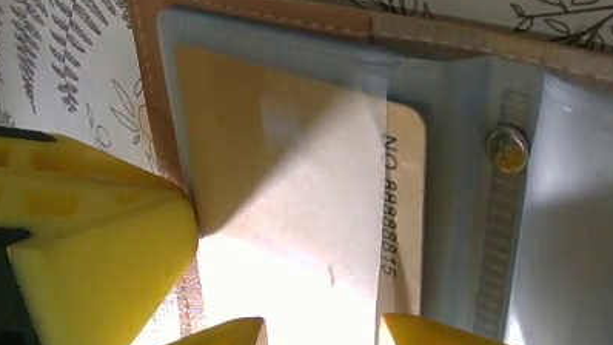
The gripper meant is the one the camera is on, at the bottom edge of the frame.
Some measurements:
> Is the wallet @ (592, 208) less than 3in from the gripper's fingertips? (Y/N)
Y
